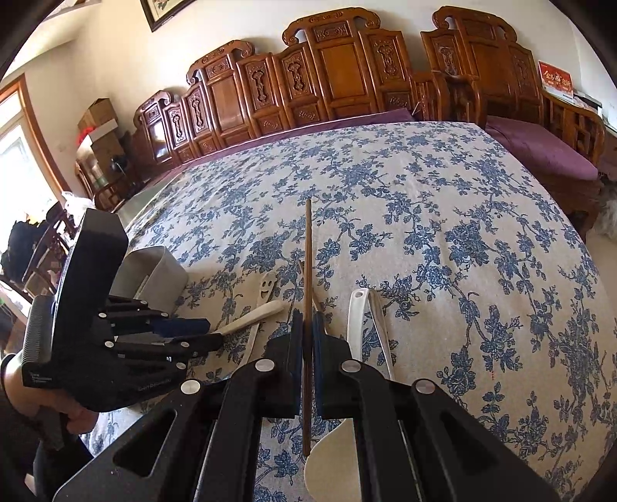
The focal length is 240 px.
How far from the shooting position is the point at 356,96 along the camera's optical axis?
96.9cm

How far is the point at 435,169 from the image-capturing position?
0.316 m

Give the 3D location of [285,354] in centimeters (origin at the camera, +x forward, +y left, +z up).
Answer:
(8.8, 0.8, -3.6)

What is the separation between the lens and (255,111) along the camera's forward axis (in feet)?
3.765

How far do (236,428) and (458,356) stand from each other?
0.161 metres

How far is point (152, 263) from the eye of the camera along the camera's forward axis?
308mm

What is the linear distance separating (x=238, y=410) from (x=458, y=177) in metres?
0.377

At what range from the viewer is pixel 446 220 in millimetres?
236

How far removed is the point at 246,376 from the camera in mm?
72

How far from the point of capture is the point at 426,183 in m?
0.295

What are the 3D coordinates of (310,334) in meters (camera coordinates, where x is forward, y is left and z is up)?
(0.109, -0.002, -0.035)

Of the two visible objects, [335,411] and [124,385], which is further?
[124,385]

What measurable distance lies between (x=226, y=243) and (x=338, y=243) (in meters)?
0.162

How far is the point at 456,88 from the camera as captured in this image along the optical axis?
20.51 inches

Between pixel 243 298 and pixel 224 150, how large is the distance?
132.3 cm

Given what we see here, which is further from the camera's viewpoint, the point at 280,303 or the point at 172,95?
the point at 172,95

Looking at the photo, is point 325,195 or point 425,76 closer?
point 325,195

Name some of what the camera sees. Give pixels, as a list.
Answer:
- purple cushion (540,147)
- brown chopstick (309,239)
